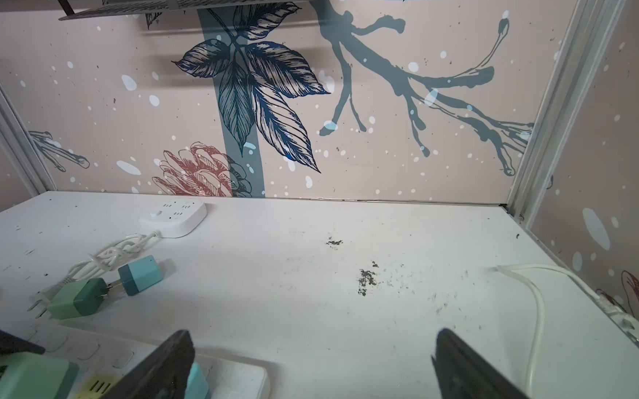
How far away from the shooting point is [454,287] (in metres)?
0.342

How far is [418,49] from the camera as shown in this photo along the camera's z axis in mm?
453

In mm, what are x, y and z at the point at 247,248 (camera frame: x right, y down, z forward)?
(-125, 79, 419)

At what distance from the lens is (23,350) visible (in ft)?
0.476

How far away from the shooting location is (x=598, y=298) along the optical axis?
0.344 meters

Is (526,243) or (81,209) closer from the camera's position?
(526,243)

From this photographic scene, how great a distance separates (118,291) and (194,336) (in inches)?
6.24

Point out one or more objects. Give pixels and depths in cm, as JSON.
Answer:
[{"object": "worktop", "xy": [344, 288], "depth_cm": 34.4}]

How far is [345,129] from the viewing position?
0.532 m

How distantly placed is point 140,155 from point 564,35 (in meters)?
0.894

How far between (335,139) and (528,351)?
43.6 centimetres

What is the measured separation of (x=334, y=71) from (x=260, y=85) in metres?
0.156

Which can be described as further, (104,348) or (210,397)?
(104,348)

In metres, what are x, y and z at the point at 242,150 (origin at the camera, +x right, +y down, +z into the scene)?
(-0.184, -0.110, 0.580)

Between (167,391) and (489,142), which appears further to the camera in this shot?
(489,142)

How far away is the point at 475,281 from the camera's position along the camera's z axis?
34.9 centimetres

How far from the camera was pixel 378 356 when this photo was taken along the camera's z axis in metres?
0.265

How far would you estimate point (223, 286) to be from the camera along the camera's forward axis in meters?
0.350
